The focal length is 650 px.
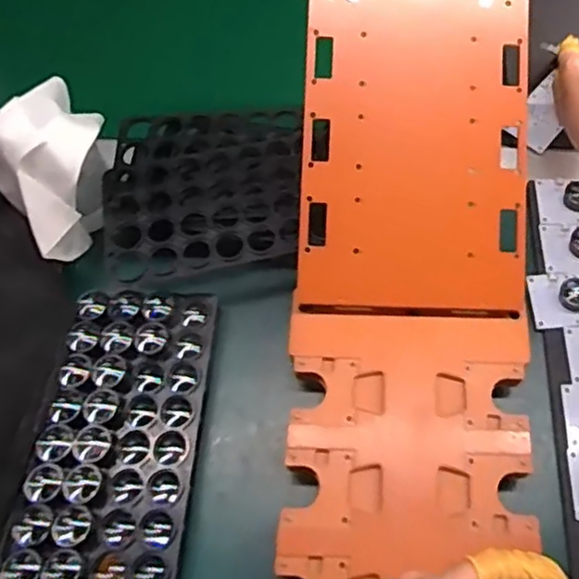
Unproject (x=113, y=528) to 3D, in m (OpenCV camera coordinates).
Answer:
(-0.104, 0.143, 0.448)

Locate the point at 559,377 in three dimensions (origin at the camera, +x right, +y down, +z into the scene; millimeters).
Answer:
(198, 64, 466)

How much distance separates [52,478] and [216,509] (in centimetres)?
10.5

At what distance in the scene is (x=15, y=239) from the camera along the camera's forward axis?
534 millimetres

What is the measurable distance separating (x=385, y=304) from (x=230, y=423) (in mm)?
141

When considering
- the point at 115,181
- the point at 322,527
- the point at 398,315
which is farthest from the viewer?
the point at 115,181

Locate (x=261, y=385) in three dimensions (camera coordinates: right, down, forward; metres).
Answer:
(-0.017, 0.068, 0.500)

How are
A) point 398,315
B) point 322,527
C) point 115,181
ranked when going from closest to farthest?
point 322,527, point 398,315, point 115,181

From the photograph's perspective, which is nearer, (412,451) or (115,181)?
(412,451)

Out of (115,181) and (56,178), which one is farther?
(115,181)

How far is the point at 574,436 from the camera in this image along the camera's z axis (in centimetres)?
44.9

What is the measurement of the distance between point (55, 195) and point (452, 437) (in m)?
0.320

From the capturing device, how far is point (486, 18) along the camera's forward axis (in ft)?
1.415

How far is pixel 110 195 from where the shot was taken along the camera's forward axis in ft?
1.679

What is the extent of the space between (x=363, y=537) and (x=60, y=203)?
11.90 inches

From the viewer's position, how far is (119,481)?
1.500 feet

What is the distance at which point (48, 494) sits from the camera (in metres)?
0.450

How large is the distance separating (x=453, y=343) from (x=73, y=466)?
258mm

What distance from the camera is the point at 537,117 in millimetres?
554

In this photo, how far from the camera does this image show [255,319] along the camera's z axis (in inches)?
20.65

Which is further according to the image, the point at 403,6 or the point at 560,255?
the point at 560,255

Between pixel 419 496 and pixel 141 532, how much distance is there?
17.5 centimetres

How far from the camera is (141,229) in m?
0.494
